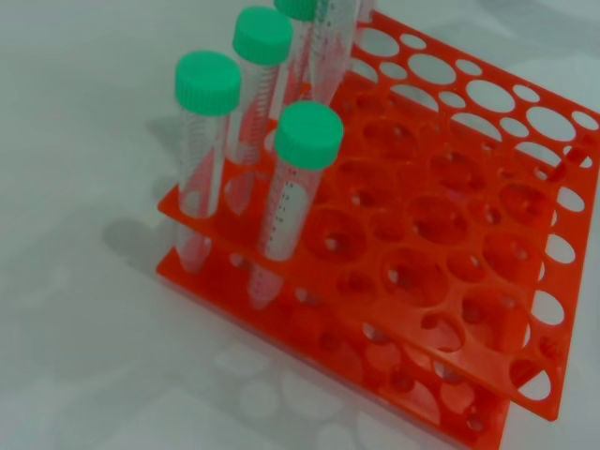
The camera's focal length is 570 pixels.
What's the actual width across the ribbed green cap at pixel (207, 75)? Roughly is fine. Answer: Approx. 0.02m
